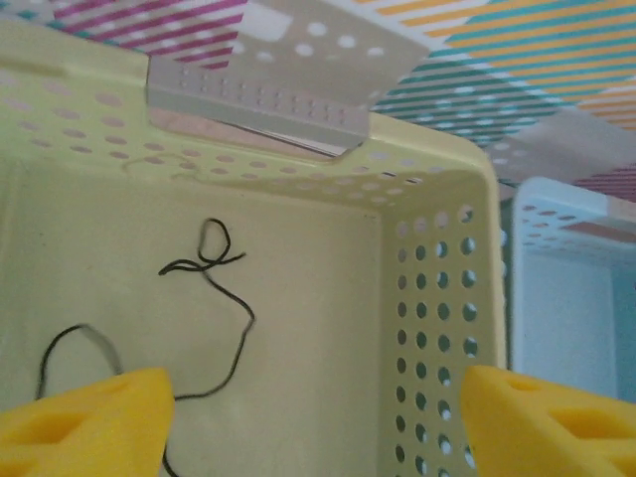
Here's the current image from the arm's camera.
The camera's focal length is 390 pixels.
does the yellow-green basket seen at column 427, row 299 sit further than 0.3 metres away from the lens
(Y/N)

N

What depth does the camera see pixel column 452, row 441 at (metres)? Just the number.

0.173

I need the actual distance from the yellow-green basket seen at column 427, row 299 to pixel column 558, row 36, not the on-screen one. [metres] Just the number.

0.130

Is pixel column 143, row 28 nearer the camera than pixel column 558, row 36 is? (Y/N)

N

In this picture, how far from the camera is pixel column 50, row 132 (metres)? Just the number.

0.147

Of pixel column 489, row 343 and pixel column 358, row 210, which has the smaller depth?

pixel column 489, row 343

